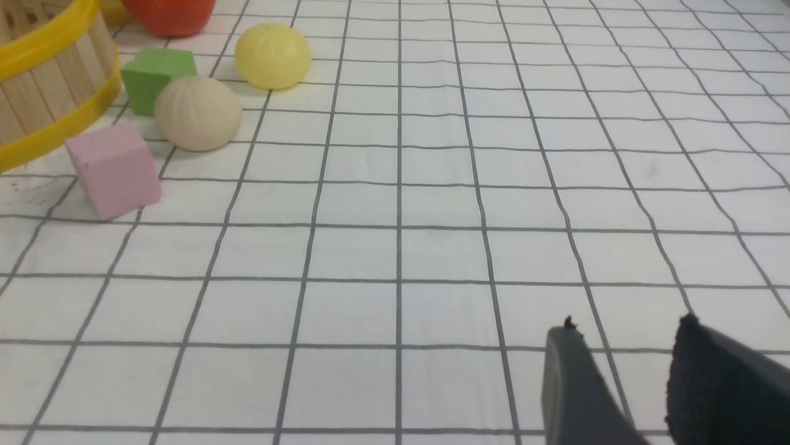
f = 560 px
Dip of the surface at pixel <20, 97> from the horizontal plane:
90°
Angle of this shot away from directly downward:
47°
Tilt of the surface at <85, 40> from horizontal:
87°
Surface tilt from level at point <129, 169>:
87°
